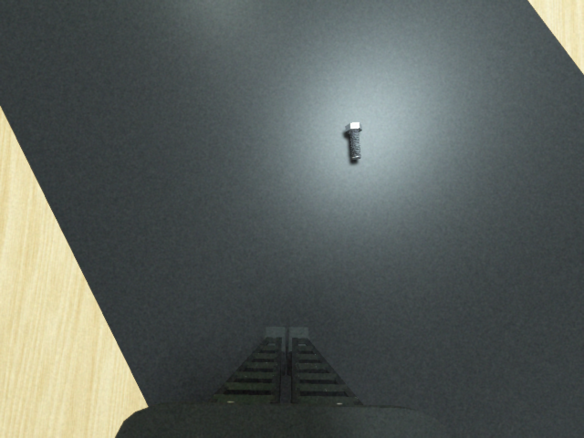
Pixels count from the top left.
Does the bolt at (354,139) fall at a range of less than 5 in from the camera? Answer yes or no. no
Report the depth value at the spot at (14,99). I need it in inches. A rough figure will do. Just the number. 8
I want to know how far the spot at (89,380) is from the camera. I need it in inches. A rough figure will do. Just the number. 7
